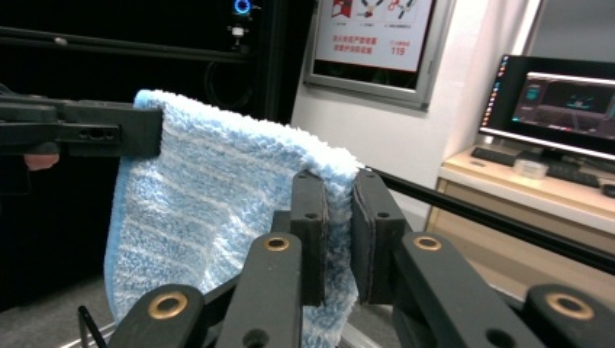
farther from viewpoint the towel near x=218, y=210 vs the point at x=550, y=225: The point at x=550, y=225
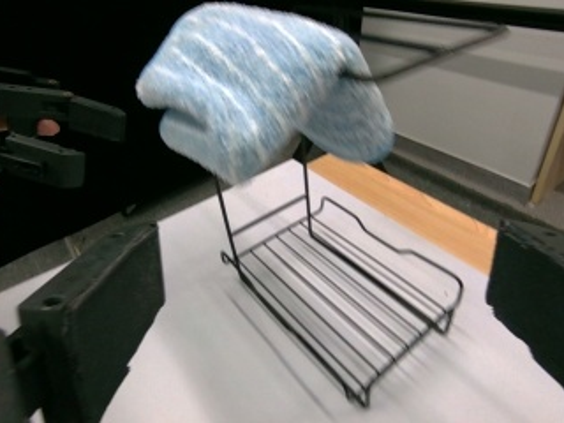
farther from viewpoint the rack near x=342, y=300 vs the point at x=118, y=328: The rack near x=342, y=300
